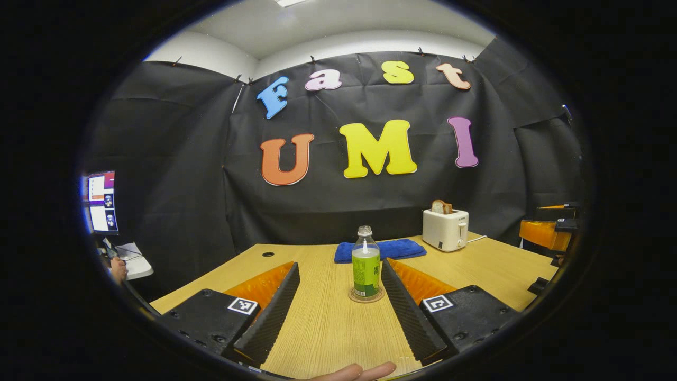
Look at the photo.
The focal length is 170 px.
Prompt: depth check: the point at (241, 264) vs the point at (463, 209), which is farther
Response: the point at (463, 209)

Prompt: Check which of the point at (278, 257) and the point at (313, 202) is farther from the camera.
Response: the point at (313, 202)

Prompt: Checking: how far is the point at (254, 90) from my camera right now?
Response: 84.4 centimetres

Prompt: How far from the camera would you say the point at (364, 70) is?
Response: 71.3 centimetres

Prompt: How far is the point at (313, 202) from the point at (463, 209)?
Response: 70.8 centimetres

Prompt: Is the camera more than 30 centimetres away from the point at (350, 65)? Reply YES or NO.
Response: YES

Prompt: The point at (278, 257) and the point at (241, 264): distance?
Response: 15.1 centimetres

